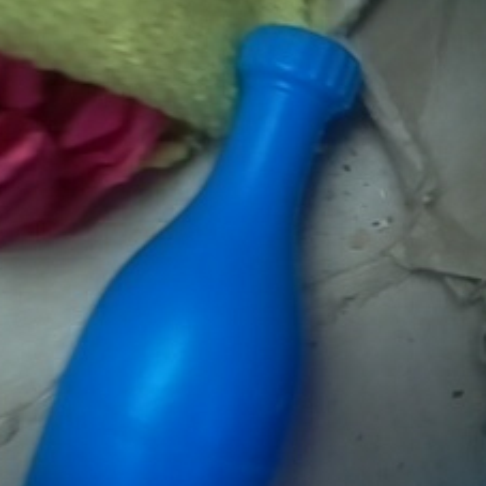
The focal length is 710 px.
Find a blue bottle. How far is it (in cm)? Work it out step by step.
Location: (161, 442)
Edges: (60, 383), (275, 463)
Span in pixels = √((275 - 60)² + (463 - 383)²) = 229 px
Real span ≈ 3.3 cm
Distance = focal length × real span / span in pixels = 710 × 3.3 / 229 = 10.2 cm
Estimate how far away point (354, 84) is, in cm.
10.4
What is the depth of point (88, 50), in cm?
8.2
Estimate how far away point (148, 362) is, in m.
0.094
